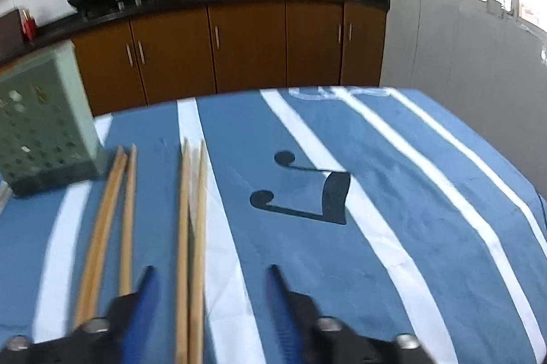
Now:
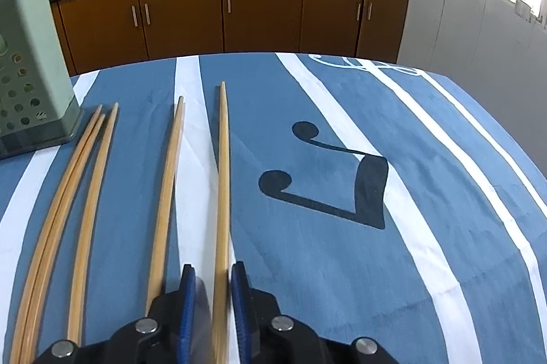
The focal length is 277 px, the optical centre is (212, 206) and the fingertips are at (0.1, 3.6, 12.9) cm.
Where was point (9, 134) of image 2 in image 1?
[47, 172]
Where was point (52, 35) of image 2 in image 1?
[80, 89]
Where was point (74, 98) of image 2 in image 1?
[99, 141]
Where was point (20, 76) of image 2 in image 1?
[58, 124]
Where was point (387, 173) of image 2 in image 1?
[349, 183]
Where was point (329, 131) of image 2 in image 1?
[303, 156]
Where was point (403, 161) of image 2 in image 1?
[364, 172]
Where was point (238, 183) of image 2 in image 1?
[234, 201]
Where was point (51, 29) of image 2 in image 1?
[79, 85]
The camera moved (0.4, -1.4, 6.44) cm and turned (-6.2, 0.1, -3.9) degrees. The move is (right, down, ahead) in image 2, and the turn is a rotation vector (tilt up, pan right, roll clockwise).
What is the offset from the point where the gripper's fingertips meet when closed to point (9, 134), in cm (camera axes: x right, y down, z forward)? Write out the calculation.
Same point in image 1: (47, 172)
Lens distortion: too large to triangulate
Depth by eye ≈ 19.4 cm
Right of the camera ≈ -18.5 cm
Down from the camera ≈ -6.5 cm
Offset = (right, down, depth) - fingertips = (-18.5, -6.5, 19.4) - (0.1, 3.6, 12.9) = (-18.6, -10.1, 6.5) cm
If I closed now, would that point be between the fingertips? no
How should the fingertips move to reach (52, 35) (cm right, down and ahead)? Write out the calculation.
Same point in image 1: (80, 89)
Lens distortion: too large to triangulate
Depth by eye ≈ 16.6 cm
Right of the camera ≈ -13.1 cm
Down from the camera ≈ -14.0 cm
Offset = (right, down, depth) - fingertips = (-13.1, -14.0, 16.6) - (0.1, 3.6, 12.9) = (-13.2, -17.6, 3.7) cm
If I closed now, would that point be between the fingertips? no
